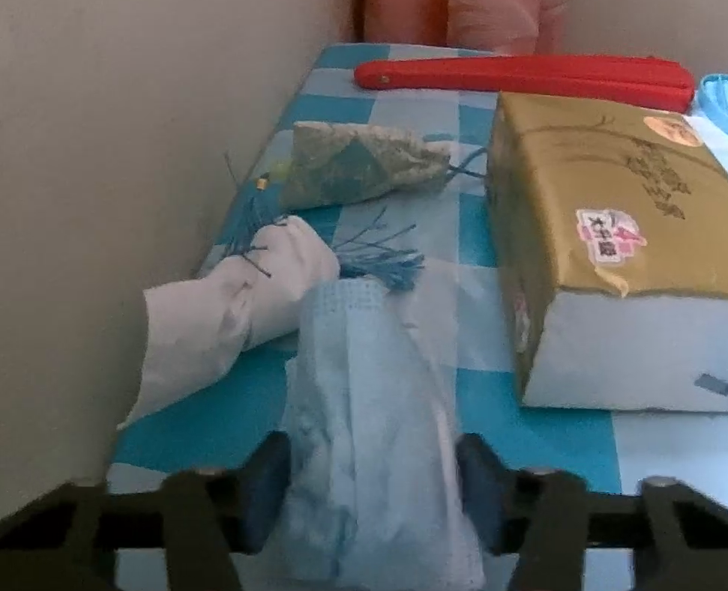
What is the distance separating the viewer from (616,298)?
0.464 feet

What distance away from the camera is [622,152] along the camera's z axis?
0.189 m

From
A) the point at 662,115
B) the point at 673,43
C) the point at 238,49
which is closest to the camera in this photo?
the point at 662,115

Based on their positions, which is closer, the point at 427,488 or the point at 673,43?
the point at 427,488

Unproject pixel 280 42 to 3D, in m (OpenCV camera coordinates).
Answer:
(-0.053, -0.158, 0.320)

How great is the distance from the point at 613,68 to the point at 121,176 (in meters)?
0.384

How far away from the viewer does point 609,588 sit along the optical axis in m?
0.132

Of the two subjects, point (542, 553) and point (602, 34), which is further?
point (602, 34)

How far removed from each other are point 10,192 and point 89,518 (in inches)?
3.17

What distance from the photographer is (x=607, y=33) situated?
0.998m

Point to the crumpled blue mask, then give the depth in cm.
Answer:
[375,447], 12.5 cm

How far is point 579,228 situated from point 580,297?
0.024 metres

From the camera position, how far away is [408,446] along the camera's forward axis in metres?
0.127

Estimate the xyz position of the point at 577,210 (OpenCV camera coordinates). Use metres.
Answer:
(0.065, -0.026, 0.161)

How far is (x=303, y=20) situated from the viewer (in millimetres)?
365

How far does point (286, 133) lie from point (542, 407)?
226mm

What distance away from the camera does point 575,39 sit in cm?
102.2

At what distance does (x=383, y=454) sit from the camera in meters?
0.125
